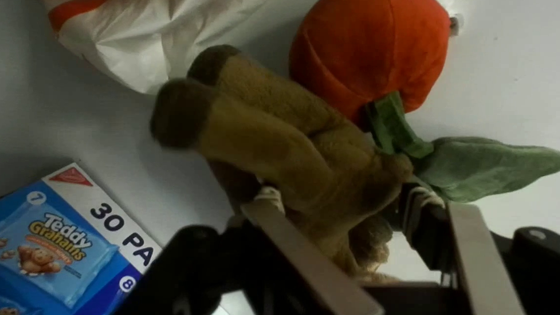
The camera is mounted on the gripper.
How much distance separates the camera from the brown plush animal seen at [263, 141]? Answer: 0.135 metres
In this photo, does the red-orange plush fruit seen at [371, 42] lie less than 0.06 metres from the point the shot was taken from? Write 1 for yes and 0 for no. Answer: 0
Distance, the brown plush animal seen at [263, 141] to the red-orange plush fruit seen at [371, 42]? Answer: 0.069 metres
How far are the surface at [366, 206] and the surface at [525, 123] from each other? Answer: 0.121 metres
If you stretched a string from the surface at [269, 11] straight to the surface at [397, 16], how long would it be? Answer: 0.105 metres
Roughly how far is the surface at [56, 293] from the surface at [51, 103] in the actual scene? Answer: 0.177 metres
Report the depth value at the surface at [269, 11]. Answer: 0.235 metres
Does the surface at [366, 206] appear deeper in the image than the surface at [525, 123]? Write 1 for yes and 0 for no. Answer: 0
